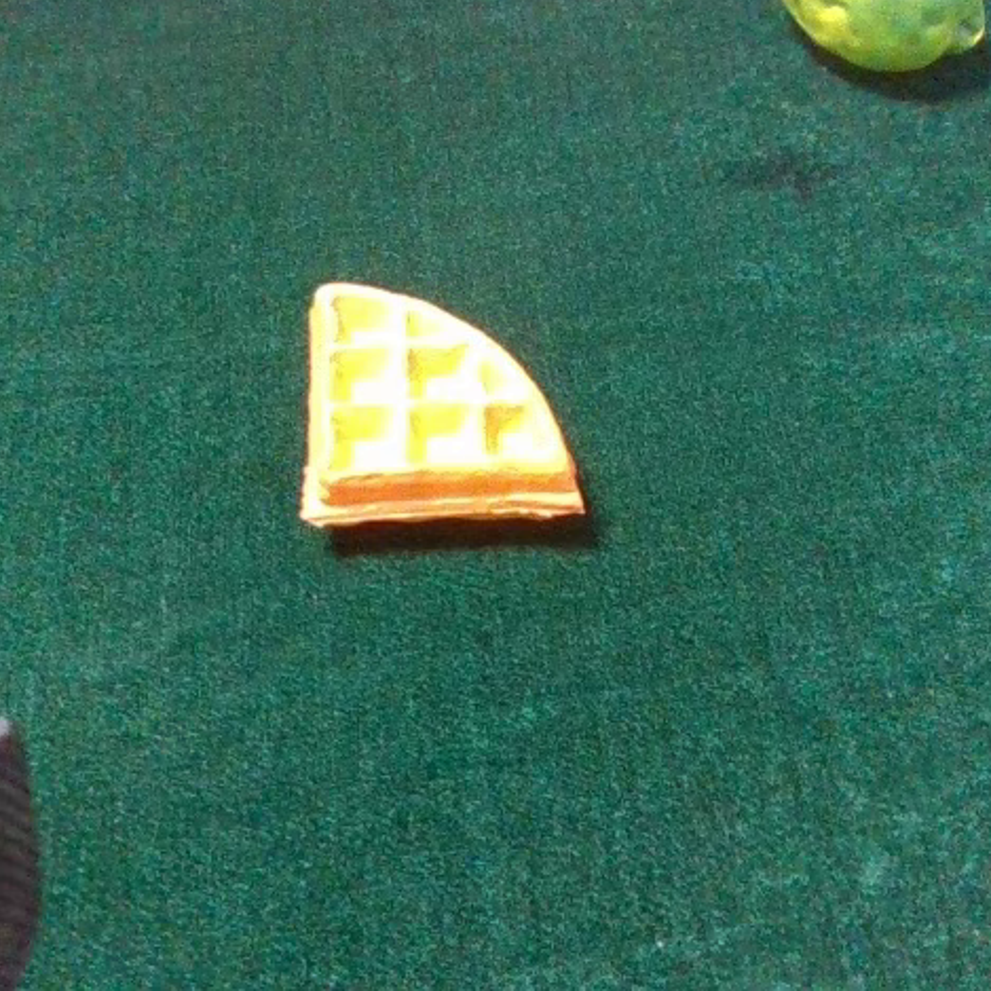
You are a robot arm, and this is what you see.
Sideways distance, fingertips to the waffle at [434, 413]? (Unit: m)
Left by 0.015m

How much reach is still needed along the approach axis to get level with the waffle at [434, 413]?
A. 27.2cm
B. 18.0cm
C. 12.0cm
A.

